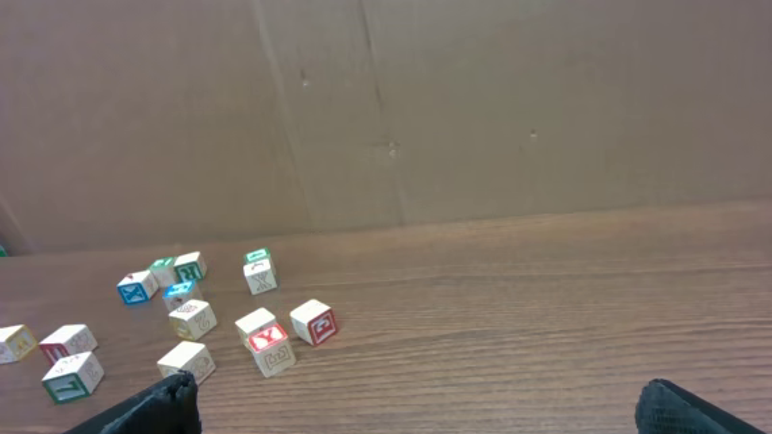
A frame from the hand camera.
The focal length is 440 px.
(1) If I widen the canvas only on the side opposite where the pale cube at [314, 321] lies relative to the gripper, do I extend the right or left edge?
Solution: Right.
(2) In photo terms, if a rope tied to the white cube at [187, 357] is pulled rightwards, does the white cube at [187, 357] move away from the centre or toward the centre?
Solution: Toward the centre.
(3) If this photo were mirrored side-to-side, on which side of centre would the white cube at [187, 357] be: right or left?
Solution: Right.
